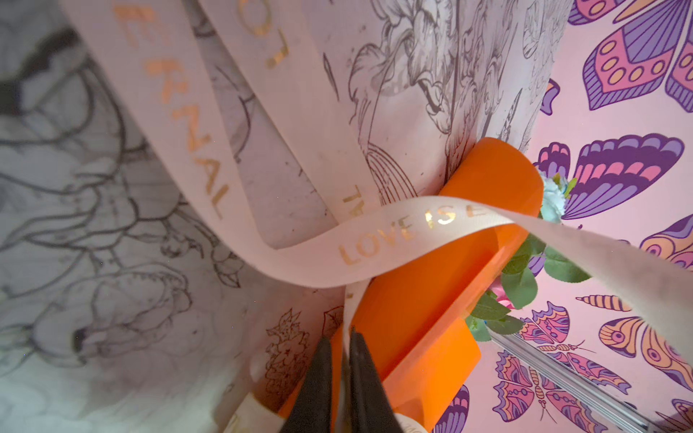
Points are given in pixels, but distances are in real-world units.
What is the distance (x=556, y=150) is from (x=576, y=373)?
55.9 centimetres

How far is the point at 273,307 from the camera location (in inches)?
4.29

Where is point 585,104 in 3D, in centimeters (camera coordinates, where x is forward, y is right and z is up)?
(34.1, 34.3, 14.0)

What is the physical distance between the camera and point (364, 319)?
12.2 cm

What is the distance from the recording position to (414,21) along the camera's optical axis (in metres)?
0.109

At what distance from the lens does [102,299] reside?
0.208ft

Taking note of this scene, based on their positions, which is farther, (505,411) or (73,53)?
(505,411)

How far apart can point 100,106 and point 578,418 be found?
3.014 feet

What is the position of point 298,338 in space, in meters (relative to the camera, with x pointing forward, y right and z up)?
(0.130, -0.022, -0.064)

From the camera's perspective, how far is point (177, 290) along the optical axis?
76 mm

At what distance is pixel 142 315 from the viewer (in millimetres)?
72

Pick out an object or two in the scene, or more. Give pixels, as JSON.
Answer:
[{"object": "wrap", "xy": [378, 240]}]

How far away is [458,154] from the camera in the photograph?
198 millimetres

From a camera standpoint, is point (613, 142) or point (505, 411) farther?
point (505, 411)

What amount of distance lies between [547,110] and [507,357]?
0.620 metres

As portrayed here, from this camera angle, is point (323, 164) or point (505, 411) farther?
point (505, 411)

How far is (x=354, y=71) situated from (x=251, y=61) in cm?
4.2

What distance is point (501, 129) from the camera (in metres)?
0.254
